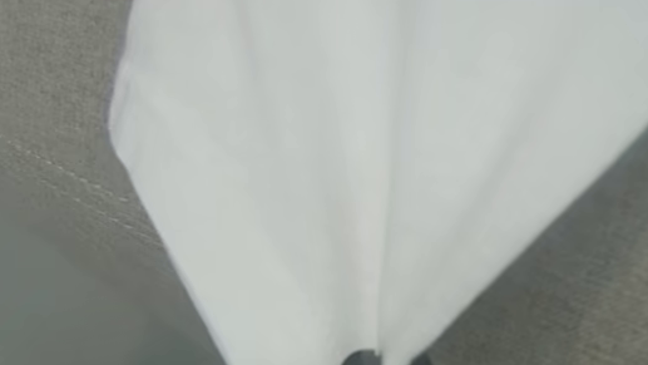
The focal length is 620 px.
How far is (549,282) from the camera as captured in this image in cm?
9.9

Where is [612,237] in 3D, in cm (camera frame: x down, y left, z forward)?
(0.9, -4.5, 9.3)

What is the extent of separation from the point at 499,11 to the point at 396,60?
0.019 metres

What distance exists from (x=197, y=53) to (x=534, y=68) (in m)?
0.068

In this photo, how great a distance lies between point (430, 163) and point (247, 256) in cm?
3.7

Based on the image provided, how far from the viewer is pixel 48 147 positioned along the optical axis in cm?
18.3

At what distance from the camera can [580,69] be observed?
92mm

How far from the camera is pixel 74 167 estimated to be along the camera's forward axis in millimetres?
175

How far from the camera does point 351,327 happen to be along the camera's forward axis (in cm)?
9.7

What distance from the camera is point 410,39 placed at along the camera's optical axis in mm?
107

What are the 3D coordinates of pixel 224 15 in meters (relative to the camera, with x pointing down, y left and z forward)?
(-0.033, 0.019, 0.129)

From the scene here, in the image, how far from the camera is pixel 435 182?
9.8cm

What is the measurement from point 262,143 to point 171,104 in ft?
0.082

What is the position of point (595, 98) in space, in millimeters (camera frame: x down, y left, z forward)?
(-13, -41, 92)

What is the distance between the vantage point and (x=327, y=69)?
11.5 cm

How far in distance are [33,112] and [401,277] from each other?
0.137 meters

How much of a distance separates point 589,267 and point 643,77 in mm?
30

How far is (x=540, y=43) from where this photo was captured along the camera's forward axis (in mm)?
96
